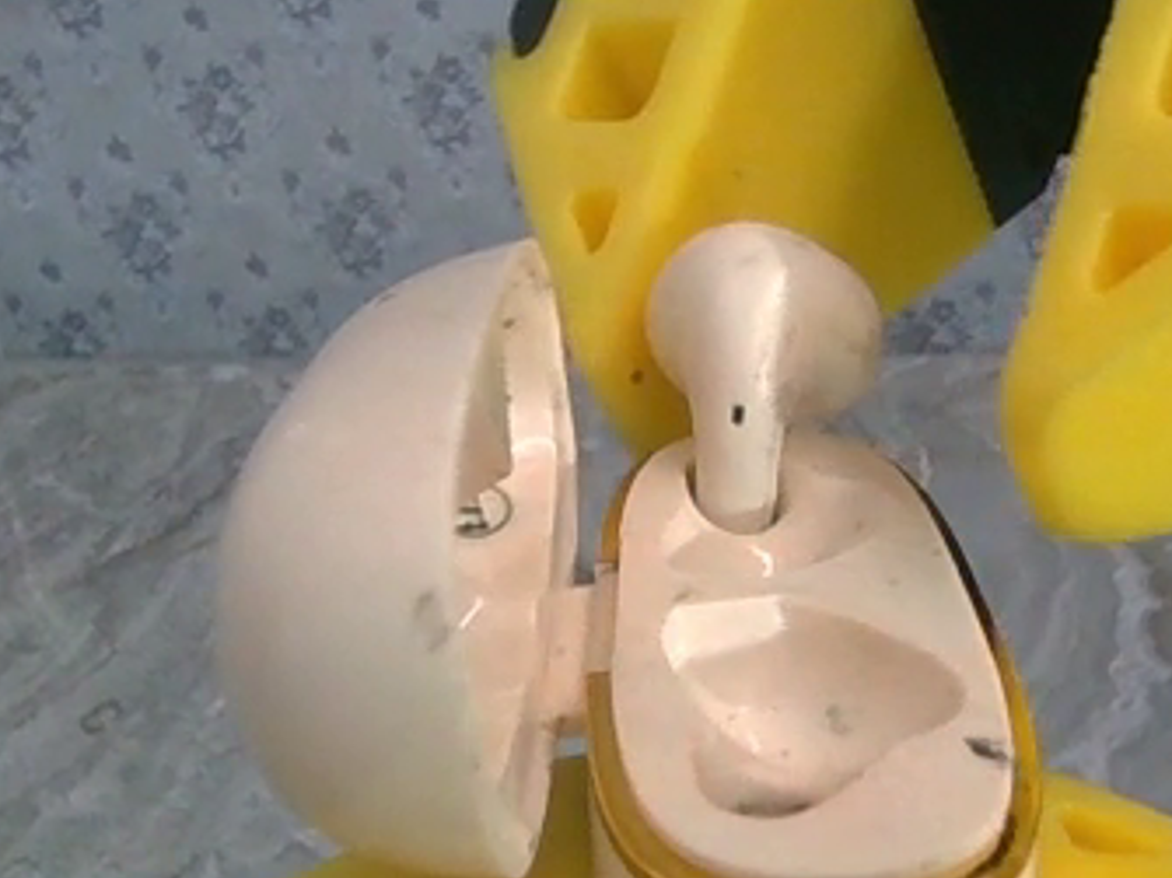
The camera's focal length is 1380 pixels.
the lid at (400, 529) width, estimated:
1.8 cm.
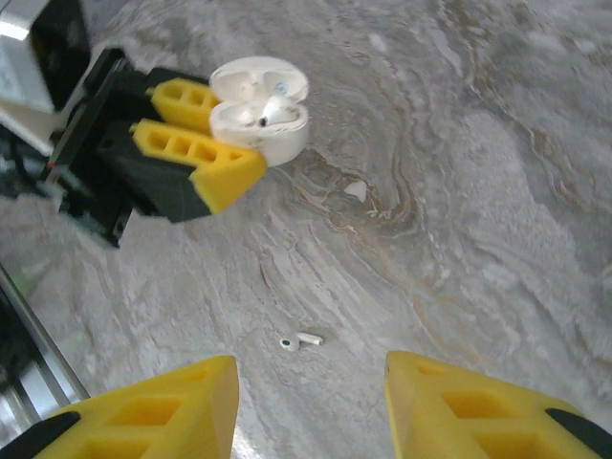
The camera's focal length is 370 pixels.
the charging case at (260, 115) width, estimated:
4.5 cm.
